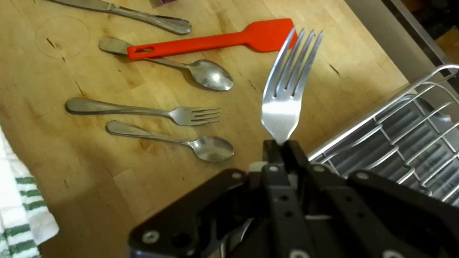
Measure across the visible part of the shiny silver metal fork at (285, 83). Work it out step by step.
Physical size ≈ 2.3 cm
Edge pixels: (267, 78), (304, 88)
Size in the image = √((304 - 267)² + (88 - 78)²) = 38 px
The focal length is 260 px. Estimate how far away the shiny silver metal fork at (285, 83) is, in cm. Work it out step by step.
Depth = focal length · physical size / size in the image = 260 · 2.3 / 38 = 15.7 cm
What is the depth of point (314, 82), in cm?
41.0
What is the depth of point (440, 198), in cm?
33.7
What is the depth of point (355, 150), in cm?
33.6
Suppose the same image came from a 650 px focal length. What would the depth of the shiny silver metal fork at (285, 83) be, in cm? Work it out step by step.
Depth = focal length · physical size / size in the image = 650 · 2.3 / 38 = 39.3 cm
